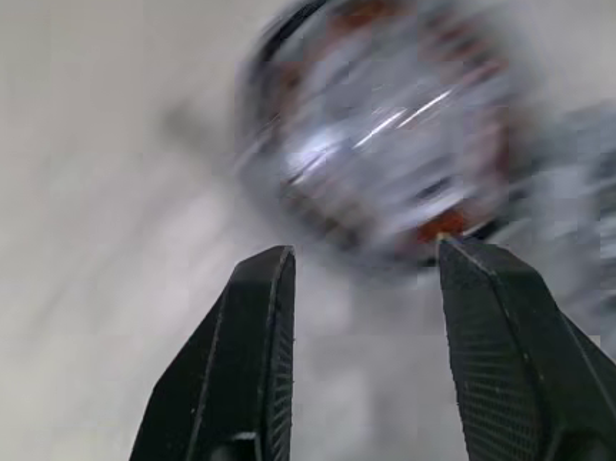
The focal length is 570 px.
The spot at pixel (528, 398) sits 2.5 in from the camera.
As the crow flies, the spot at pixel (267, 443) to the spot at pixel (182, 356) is 0.6 in.
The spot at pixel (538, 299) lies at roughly 2.9 in from the camera.
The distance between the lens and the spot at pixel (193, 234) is 6.5 in.
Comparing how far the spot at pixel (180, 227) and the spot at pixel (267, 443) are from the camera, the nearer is the spot at pixel (267, 443).
